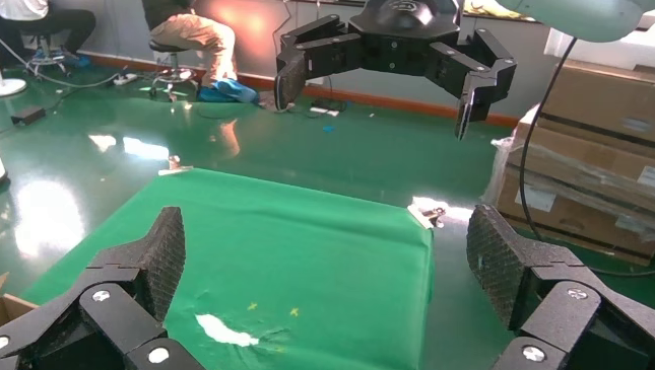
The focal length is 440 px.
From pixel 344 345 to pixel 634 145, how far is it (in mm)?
1664

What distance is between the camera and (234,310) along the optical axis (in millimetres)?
631

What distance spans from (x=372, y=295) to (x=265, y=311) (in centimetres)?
16.4

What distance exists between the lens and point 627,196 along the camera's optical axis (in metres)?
1.820

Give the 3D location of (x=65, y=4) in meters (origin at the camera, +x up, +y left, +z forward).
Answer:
(1.618, 2.346, 3.819)

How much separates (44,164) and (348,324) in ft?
8.300

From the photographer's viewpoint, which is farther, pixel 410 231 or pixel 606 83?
pixel 606 83

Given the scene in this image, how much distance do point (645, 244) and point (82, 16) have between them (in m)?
4.275

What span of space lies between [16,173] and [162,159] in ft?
2.631

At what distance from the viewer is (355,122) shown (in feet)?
10.597

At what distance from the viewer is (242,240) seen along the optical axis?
0.765 meters

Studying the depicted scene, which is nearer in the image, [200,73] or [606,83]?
[606,83]

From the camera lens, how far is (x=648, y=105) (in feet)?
5.526

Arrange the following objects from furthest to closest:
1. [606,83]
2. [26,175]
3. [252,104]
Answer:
[252,104] > [26,175] > [606,83]

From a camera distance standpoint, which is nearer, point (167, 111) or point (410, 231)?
point (410, 231)

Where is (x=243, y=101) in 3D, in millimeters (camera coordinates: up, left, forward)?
(650, 665, 3440)

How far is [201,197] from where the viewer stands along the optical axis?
868 millimetres

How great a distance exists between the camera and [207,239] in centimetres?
75.9

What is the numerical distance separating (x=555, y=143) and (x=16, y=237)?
2.371 metres

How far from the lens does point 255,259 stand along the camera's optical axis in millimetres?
728

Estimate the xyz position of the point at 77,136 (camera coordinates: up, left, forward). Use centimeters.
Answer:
(31.7, 162.9, 277.5)

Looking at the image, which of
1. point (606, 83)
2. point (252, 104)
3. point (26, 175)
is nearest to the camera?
point (606, 83)

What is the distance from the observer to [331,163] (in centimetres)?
269.6
